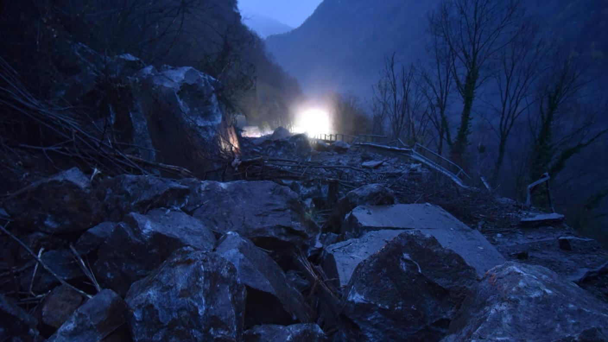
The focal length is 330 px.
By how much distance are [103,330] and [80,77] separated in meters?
6.01

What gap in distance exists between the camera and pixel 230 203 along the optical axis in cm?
312

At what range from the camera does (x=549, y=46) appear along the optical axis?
1961cm

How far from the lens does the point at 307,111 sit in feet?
139

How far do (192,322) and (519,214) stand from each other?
576cm

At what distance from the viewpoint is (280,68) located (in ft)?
166

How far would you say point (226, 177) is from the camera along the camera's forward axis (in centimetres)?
546

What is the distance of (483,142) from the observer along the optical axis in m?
26.1

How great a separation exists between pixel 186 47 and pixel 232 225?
38.3ft

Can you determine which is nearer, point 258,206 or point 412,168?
point 258,206

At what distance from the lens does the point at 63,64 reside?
5.82 m

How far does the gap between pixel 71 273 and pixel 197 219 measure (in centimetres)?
87

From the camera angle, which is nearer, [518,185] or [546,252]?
[546,252]

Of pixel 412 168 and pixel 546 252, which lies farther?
pixel 412 168

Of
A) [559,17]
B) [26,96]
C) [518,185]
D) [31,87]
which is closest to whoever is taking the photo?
[26,96]

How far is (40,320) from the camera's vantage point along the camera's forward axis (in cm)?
167

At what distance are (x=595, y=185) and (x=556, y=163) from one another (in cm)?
534

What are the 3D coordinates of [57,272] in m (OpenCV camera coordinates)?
(-1.49, 0.61, 2.02)

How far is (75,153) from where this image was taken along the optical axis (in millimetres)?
3900

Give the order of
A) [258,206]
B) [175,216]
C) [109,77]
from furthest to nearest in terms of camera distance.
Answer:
[109,77]
[258,206]
[175,216]

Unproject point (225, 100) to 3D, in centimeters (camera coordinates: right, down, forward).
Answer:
(-251, -225, 1065)

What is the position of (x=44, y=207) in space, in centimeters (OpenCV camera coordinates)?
(-173, 24, 223)

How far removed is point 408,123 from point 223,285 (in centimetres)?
2326
